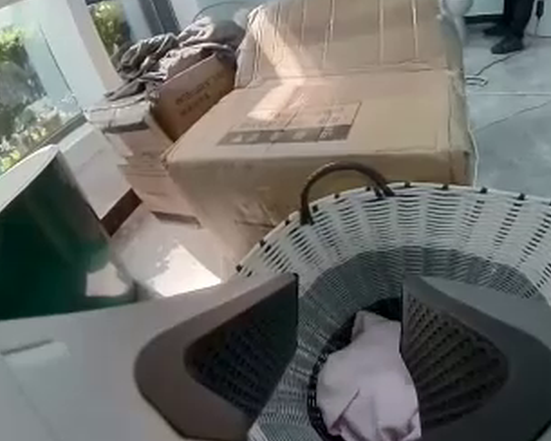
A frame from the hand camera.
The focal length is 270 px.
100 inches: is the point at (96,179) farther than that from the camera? No.
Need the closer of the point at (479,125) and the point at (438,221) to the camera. The point at (438,221).
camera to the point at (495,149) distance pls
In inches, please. About 29.4 inches.
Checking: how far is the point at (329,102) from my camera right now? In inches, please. About 18.0 inches.
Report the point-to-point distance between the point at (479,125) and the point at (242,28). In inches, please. About 40.1 inches.
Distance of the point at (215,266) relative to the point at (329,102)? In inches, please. About 26.2 inches.
